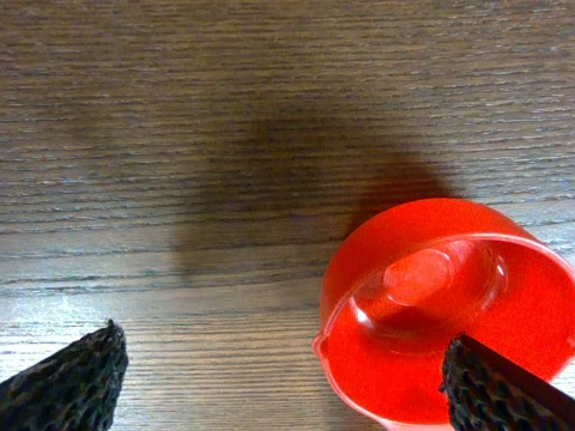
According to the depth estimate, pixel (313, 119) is 102 mm from the camera.
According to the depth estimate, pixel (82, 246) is 110 mm from the camera.
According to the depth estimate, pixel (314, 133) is 103 mm from the camera.
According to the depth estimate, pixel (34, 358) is 120 mm from the camera.
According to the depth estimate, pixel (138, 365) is 122 mm from the camera.
